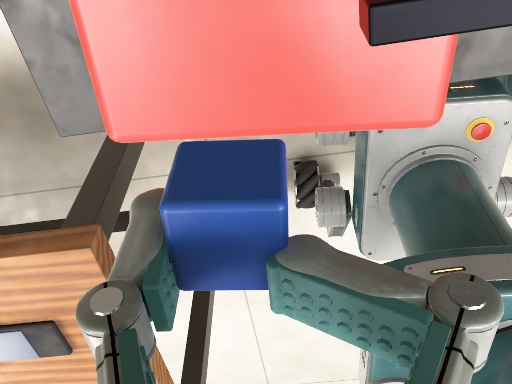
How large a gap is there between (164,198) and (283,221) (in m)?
0.024

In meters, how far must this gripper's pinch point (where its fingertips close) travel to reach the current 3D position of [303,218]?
1.457

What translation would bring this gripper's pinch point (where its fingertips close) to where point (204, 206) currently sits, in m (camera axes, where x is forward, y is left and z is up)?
(-0.025, 0.012, 0.006)

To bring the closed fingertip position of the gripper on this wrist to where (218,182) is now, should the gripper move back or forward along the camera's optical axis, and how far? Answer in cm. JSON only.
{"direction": "back", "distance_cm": 2.0}

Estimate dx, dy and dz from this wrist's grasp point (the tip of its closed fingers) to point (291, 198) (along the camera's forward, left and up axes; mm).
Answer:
(1398, -110, -11)

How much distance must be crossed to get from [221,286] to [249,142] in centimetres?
3.4

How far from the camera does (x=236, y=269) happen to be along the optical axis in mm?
105

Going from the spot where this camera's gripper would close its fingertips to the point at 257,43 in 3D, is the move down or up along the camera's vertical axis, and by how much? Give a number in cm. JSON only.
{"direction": "up", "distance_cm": 10.9}

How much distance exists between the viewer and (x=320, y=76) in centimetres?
33.7

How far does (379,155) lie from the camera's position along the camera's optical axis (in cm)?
87.6

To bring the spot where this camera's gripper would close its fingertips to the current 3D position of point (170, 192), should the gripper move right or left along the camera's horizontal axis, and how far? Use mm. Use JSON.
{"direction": "left", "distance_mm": 19}

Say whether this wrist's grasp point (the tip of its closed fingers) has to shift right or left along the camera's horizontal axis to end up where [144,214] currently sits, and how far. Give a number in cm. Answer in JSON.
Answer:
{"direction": "left", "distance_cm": 2.8}

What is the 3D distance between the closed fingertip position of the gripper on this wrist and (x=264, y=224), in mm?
23

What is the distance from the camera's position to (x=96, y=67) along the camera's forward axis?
33.4 cm

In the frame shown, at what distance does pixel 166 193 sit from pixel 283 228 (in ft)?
0.082

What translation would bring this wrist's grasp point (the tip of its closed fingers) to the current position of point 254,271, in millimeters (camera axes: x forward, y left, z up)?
(-15, 2, -8)

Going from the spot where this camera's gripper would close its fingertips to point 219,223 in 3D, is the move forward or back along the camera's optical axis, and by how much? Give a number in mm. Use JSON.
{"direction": "back", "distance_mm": 23}

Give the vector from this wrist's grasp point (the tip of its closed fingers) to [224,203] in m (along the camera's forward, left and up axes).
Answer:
(-0.025, 0.008, 0.007)

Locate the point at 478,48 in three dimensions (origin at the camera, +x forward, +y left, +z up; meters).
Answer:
(0.426, -0.197, 0.127)

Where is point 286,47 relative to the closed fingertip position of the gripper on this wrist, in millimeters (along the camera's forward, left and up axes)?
(205, -19, 107)
